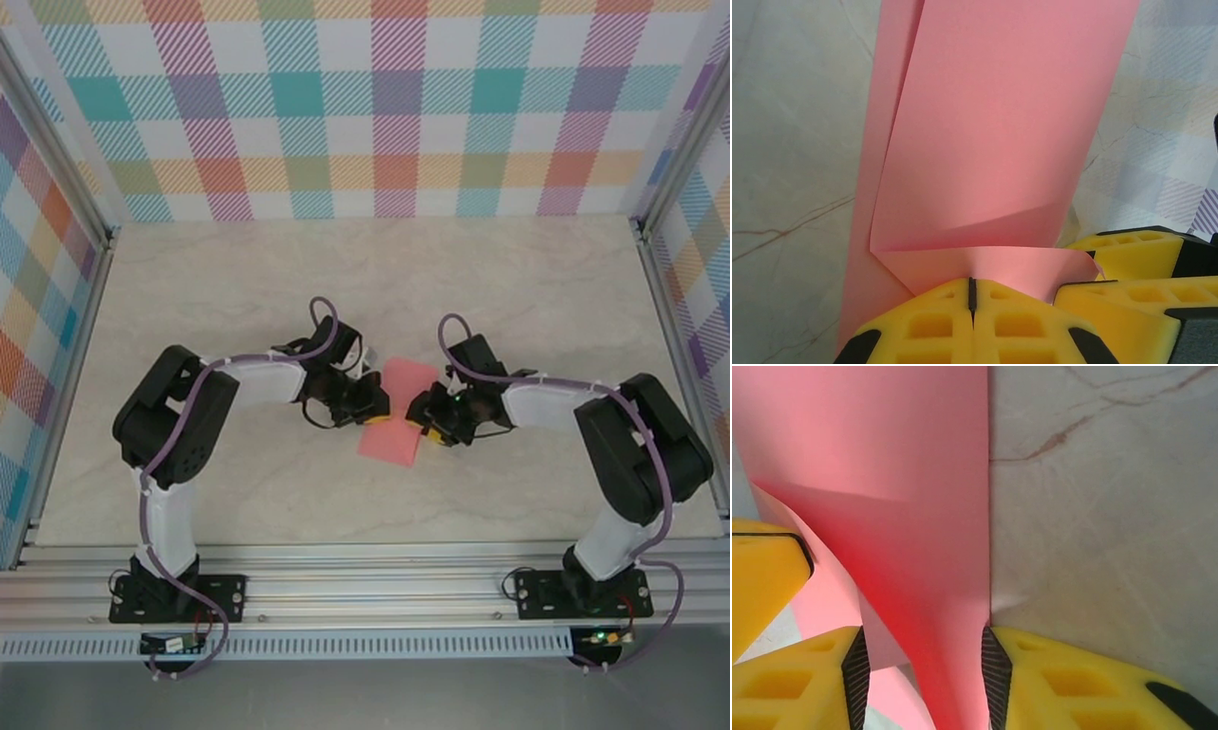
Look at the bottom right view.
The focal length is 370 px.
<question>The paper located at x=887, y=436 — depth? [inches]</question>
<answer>around 3.3 inches</answer>
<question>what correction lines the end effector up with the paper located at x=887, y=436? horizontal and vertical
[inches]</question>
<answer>left by 0.4 inches; up by 1.9 inches</answer>
